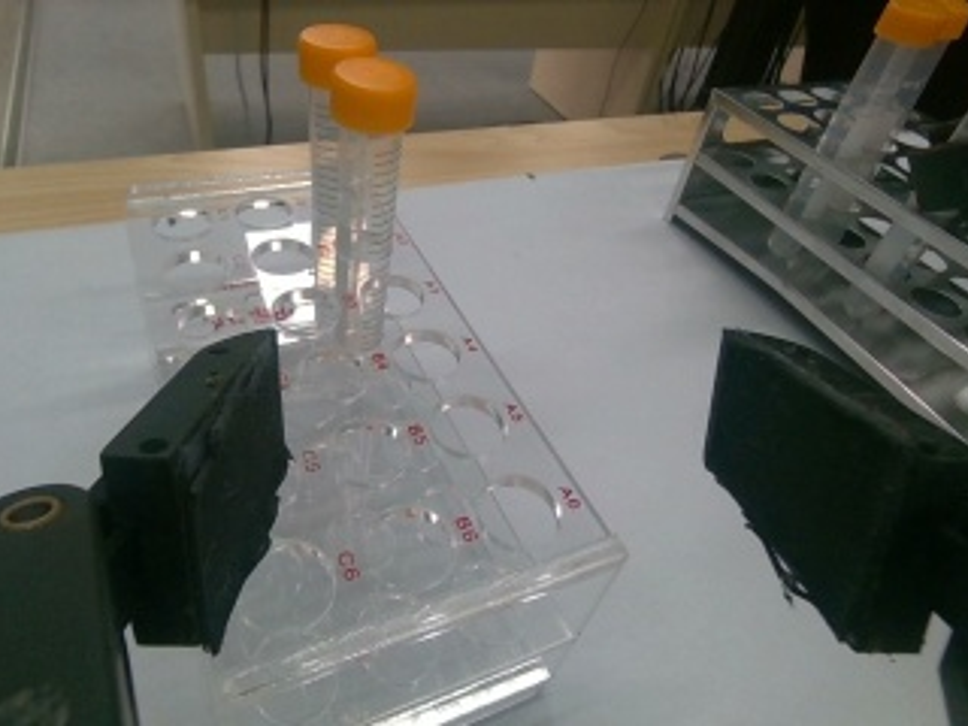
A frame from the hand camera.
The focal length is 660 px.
The orange cap at (373, 83) is roughly 19 millimeters across.
Measured from the camera, the orange cap at (373, 83) is 154 millimeters away.
